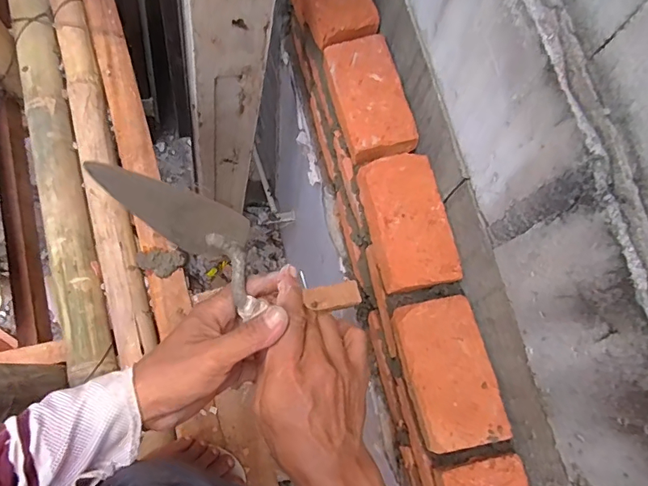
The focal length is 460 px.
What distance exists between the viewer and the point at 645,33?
39.7 cm

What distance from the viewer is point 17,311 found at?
0.71m

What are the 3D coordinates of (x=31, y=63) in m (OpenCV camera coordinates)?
(-0.495, -0.301, 0.738)

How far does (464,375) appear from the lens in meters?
0.65

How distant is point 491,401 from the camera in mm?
639

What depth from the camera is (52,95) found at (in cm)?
72.6

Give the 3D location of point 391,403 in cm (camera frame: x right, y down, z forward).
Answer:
(11.2, 27.9, 79.6)

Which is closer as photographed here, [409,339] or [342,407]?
[342,407]

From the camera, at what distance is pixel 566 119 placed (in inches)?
18.11

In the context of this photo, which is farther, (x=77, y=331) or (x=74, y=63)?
(x=74, y=63)

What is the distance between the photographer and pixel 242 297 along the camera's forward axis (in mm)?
348

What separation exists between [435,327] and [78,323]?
510mm

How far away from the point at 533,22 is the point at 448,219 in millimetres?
295

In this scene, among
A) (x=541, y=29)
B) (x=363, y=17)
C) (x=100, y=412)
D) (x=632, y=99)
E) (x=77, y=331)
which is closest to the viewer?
(x=100, y=412)

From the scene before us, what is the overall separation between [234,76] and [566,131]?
1.893 feet

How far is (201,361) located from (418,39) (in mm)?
606

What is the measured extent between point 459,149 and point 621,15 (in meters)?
0.25

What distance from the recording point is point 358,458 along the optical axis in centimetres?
32.2

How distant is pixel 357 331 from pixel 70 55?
27.82 inches

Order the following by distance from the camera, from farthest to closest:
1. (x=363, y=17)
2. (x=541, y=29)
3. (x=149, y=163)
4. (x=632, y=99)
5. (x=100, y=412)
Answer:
(x=363, y=17), (x=149, y=163), (x=541, y=29), (x=632, y=99), (x=100, y=412)

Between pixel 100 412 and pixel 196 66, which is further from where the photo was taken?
pixel 196 66

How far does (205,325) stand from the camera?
324mm

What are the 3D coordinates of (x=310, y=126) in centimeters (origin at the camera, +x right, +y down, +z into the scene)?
(-3.5, -24.5, 100.2)
